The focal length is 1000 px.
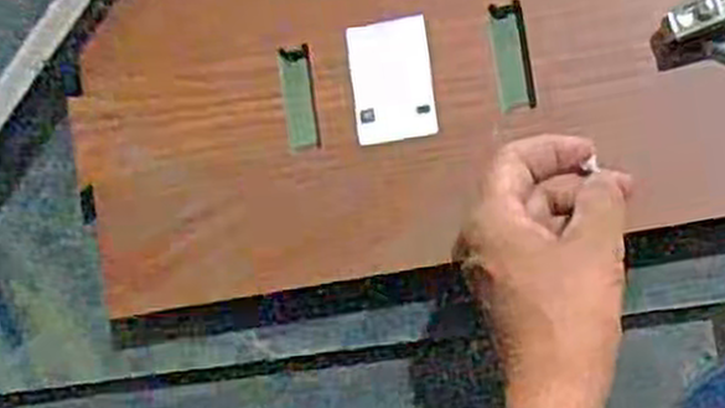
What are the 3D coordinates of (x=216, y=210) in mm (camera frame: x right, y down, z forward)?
(-75, 4, 530)

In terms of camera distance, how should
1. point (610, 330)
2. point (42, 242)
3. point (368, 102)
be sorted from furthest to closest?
1. point (42, 242)
2. point (368, 102)
3. point (610, 330)

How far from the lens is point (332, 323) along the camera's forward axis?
1.741ft

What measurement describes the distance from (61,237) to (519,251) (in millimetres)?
276

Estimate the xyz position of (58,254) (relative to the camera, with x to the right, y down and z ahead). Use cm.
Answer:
(-16.3, 2.8, 55.8)

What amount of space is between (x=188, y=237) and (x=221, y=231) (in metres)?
0.02

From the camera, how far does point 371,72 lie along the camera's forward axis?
0.50 metres

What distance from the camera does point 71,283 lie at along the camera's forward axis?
0.56m

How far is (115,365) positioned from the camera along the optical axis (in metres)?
0.57

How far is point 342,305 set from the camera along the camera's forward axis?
52.9cm

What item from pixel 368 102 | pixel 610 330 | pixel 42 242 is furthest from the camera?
pixel 42 242

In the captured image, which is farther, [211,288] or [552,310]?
[211,288]

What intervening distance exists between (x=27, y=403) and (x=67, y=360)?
0.04 metres

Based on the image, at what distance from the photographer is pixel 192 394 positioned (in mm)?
572

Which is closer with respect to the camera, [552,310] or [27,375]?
[552,310]

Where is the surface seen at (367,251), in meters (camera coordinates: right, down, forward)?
(0.003, 0.025, 0.525)

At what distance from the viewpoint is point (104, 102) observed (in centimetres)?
53.5

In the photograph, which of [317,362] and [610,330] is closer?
[610,330]

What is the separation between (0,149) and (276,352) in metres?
0.18

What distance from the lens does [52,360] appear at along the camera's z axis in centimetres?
57.9

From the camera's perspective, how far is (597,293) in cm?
38.1

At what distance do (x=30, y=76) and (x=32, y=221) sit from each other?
7.8cm

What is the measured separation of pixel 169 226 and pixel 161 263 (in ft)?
0.06
